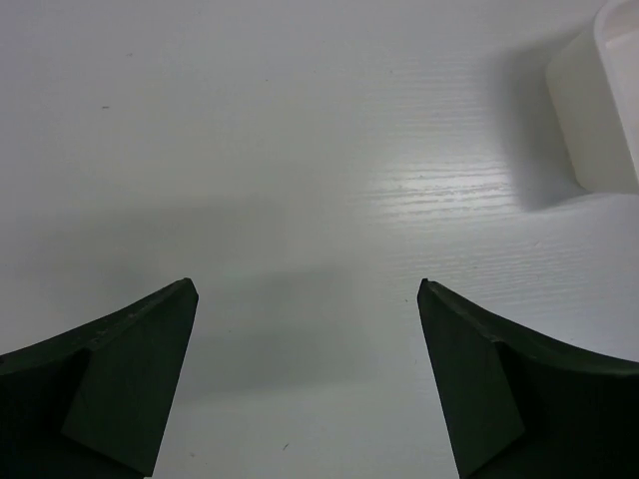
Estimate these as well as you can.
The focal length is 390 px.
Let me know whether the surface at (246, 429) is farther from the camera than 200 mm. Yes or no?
yes
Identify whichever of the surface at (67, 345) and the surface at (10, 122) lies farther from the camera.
The surface at (10, 122) is further away.
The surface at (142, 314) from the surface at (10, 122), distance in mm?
Just about 214 mm.
